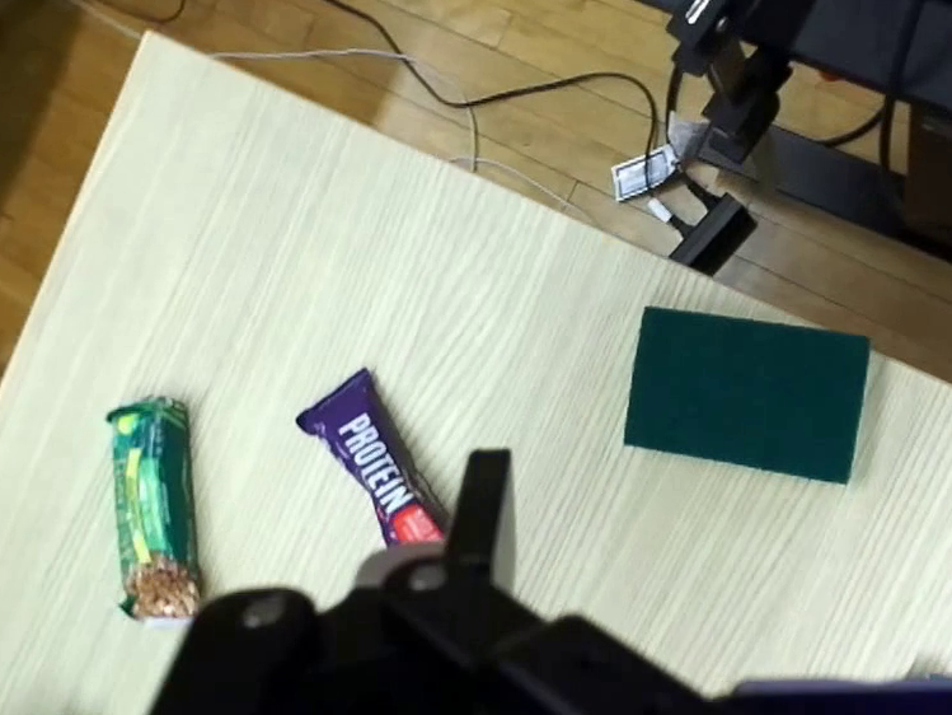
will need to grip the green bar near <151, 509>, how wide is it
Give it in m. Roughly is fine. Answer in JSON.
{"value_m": 0.05}
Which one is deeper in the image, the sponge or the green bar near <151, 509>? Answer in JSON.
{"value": "green bar"}
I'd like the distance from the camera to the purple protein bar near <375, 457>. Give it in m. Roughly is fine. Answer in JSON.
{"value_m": 0.49}
